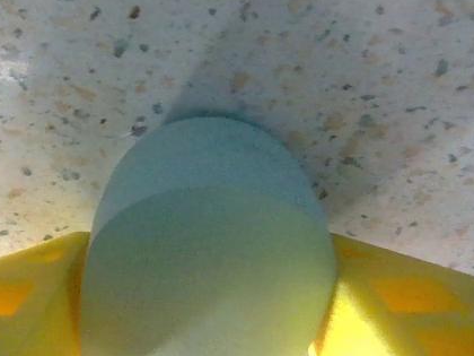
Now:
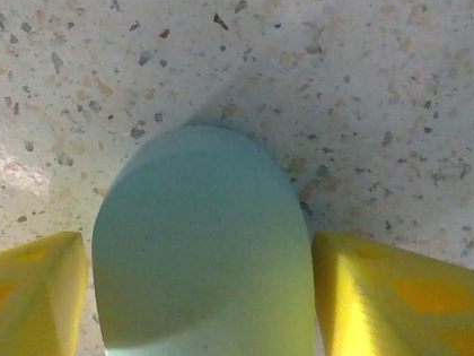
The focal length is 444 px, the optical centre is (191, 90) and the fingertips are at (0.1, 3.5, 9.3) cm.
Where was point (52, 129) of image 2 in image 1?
[43, 148]
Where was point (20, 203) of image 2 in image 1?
[40, 224]
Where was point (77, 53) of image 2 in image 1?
[38, 63]
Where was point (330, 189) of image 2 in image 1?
[377, 137]
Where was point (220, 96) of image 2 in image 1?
[224, 68]
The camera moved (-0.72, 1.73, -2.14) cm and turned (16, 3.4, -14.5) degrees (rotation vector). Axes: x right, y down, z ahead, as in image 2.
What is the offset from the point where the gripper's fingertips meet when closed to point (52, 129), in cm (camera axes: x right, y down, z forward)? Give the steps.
Same point in image 1: (43, 148)
Lens distortion: small
Without the rotation = (43, 148) rotated by (-16, -3.4, 14.5) degrees = (-25, 236)
Shift in y = 236 - 129 = 107 px
Pixels from centre = 236 - 90 = 146 px
Depth = (focal length · move down - pixels from centre · move ahead) / shift = (444 · 1.73 - 146 · (-2.14)) / 107 = (768.12 - (-312.44)) / 107 = 1080.56 / 107 = 10.1 cm
Right of the camera = (x - centre x) · depth / focal length = (52 - 191) · 10.1 / 444 = -3.2 cm
Down from the camera = (y - centre y) · depth / focal length = (129 - 90) · 10.1 / 444 = 0.9 cm
Offset = (right, down, depth) - fingertips = (-3.2, 0.9, 10.1) - (0.1, 3.5, 9.3) = (-3.3, -2.6, 0.8) cm
Would closing now pinch that exact spot? no
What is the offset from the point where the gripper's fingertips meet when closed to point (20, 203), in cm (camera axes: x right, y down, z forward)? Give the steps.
Same point in image 1: (40, 224)
Lens distortion: small
Without the rotation = (40, 224) rotated by (-16, -3.4, 14.5) degrees = (-62, 325)
Shift in y = 325 - 203 = 122 px
Pixels from centre = 325 - 90 = 235 px
Depth = (focal length · move down - pixels from centre · move ahead) / shift = (444 · 1.73 - 235 · (-2.14)) / 122 = (768.12 - (-502.9)) / 122 = 1271.02 / 122 = 10.4 cm
Right of the camera = (x - centre x) · depth / focal length = (20 - 191) · 10.4 / 444 = -4.0 cm
Down from the camera = (y - centre y) · depth / focal length = (203 - 90) · 10.4 / 444 = 2.6 cm
Offset = (right, down, depth) - fingertips = (-4.0, 2.6, 10.4) - (0.1, 3.5, 9.3) = (-4.1, -0.9, 1.1) cm
Would closing now pinch that exact spot? maybe
